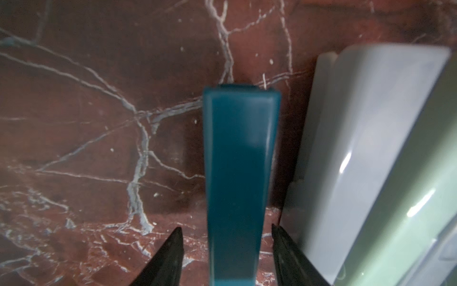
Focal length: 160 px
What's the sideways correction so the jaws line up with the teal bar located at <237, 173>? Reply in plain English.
0.4 cm to the right or so.
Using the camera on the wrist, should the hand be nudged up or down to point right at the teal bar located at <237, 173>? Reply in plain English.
Nudge it up.
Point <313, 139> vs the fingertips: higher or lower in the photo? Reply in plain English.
In the photo, point <313, 139> appears higher than the fingertips.
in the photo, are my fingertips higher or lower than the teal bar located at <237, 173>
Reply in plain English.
The fingertips are lower in the photo.
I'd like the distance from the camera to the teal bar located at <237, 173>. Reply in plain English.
Roughly 6.5 cm from the viewpoint.
